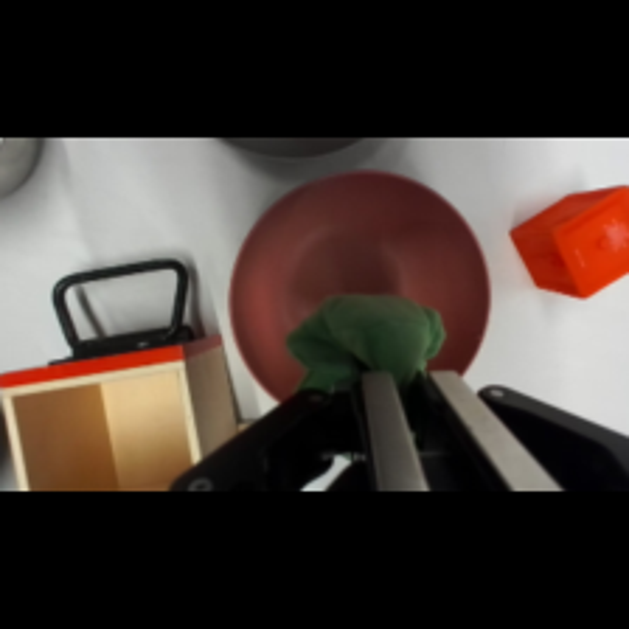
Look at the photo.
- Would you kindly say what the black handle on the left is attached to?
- The black handle is attached to the red-edged wooden drawer.
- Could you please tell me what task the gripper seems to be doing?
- The gripper seems to be moving a green cloth into or out of a bowl.
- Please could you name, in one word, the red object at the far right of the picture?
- Block
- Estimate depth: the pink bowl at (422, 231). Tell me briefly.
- I'd estimate 24.6 cm.
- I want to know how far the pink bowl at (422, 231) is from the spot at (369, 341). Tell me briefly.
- They're about 14.8 cm apart.
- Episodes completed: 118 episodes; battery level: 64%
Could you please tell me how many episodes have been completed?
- 118 episodes have been completed.
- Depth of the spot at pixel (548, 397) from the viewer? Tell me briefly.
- About 31.2 cm from the camera.
